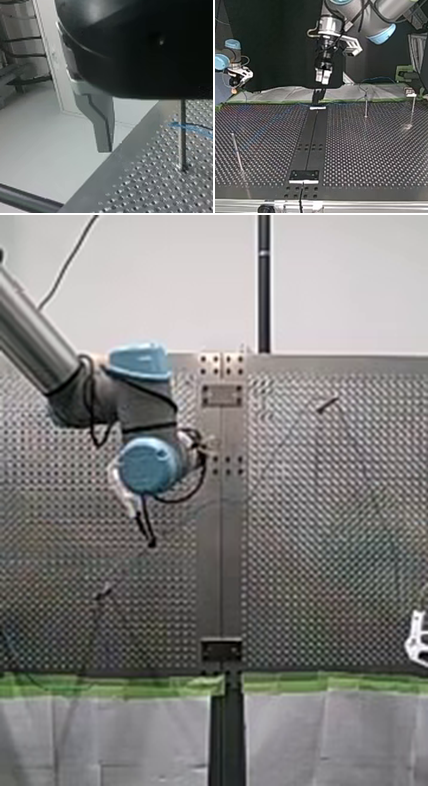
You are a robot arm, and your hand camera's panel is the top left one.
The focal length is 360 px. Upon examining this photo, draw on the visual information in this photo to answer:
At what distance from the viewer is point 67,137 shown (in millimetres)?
1926

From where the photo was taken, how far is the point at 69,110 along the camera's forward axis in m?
2.113

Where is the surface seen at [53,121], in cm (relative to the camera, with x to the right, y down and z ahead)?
(-29.7, 8.6, 209.8)

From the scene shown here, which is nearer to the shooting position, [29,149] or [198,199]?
[198,199]

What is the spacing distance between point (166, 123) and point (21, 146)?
136.4cm

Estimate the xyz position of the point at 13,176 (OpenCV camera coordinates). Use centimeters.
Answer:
(-42.8, 32.9, 172.4)

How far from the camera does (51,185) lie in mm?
1625

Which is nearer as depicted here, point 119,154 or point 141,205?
point 141,205

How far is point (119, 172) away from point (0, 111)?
1820 mm

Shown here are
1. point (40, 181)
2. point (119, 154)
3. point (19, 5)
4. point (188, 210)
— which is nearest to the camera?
point (188, 210)

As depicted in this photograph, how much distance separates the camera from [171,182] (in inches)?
21.41

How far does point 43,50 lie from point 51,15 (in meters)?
0.473

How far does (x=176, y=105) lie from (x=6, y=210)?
1.133 m

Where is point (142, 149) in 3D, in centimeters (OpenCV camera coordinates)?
(6.3, 7.6, 62.6)

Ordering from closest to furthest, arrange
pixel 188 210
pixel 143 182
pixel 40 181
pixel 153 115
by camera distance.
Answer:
pixel 188 210
pixel 143 182
pixel 153 115
pixel 40 181

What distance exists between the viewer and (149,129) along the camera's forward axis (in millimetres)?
680

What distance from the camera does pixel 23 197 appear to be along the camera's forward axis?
60.4 centimetres

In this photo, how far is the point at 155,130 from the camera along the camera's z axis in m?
0.672

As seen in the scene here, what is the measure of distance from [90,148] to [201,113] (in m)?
1.164

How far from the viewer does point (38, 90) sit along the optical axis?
2471 mm

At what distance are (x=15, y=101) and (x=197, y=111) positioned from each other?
1828 millimetres

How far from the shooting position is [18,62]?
237.2 centimetres

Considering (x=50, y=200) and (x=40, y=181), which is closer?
(x=50, y=200)
